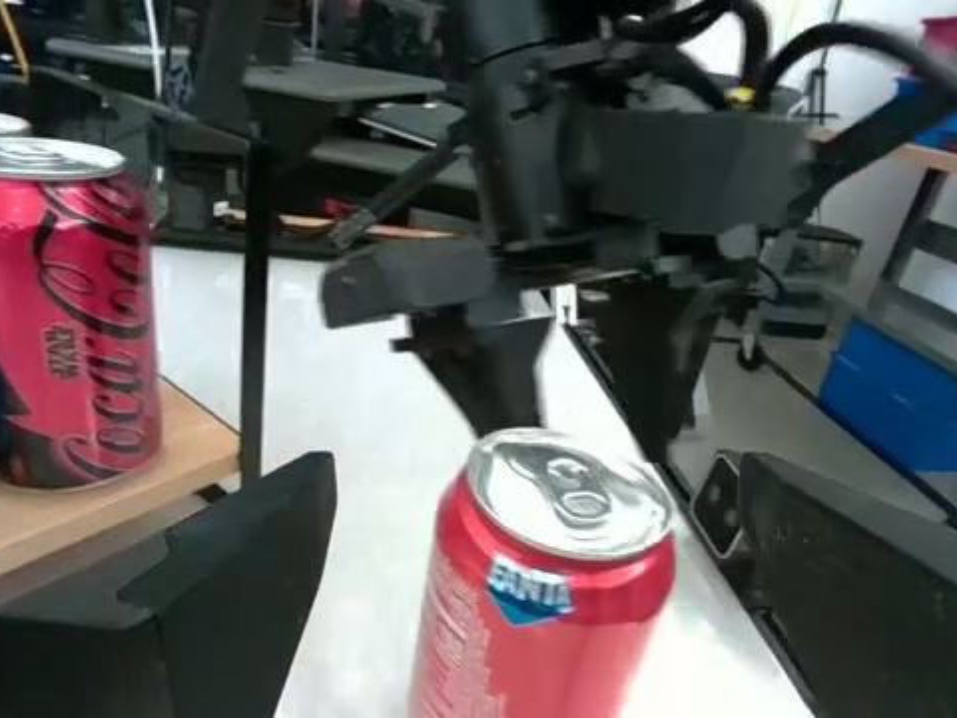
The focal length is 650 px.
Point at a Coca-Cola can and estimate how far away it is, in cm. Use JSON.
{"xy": [36, 200], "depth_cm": 20.1}
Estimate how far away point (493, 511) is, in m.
0.152
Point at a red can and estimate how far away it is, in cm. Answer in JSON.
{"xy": [555, 551], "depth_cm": 14.4}
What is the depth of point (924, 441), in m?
2.332
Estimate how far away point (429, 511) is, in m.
0.346
